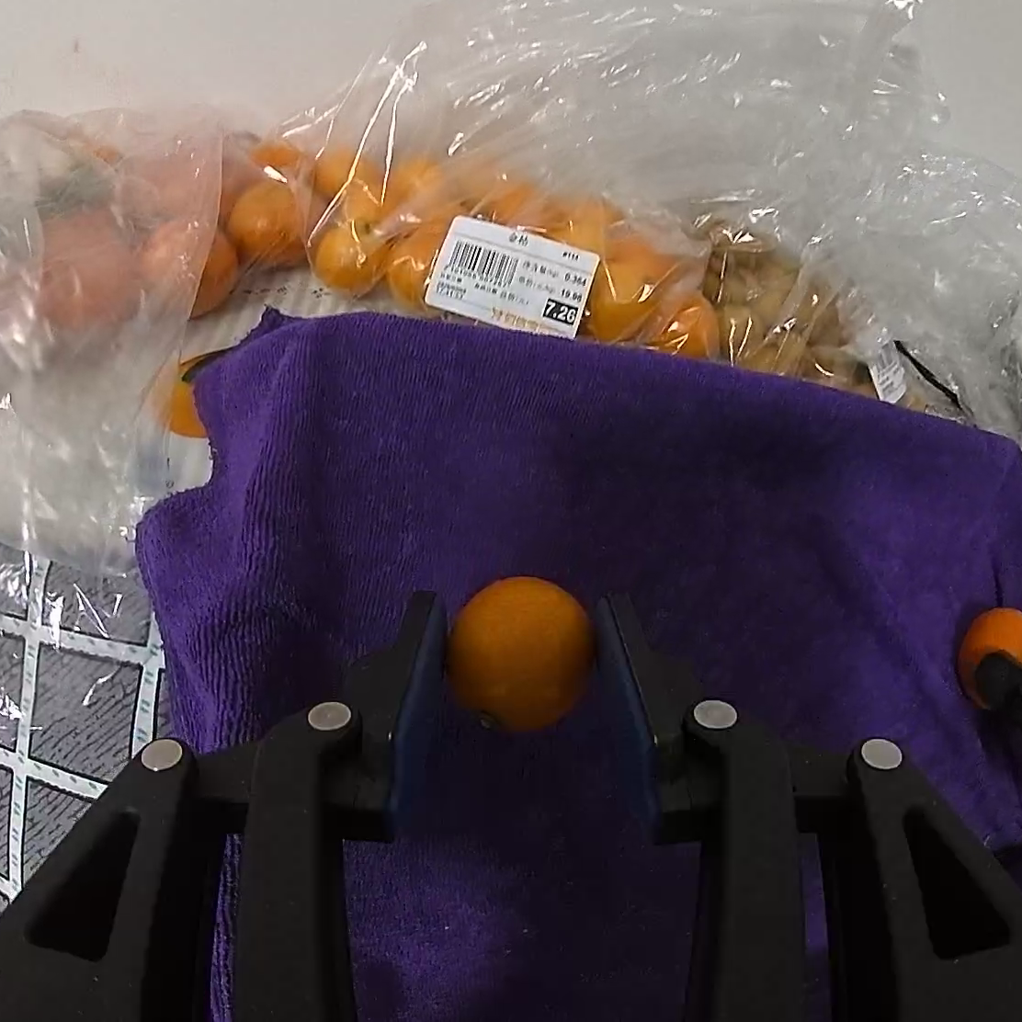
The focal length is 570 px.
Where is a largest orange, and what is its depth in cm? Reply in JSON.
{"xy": [520, 646], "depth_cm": 10.4}
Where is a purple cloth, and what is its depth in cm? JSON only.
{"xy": [806, 542], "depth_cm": 18.2}
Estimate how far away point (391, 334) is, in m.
0.15
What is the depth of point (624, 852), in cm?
11.8
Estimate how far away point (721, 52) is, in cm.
18.8
